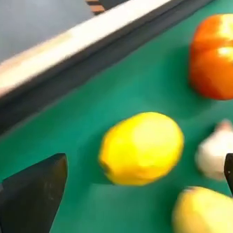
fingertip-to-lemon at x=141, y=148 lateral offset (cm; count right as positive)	-0.2
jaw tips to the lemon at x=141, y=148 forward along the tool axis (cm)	3.4
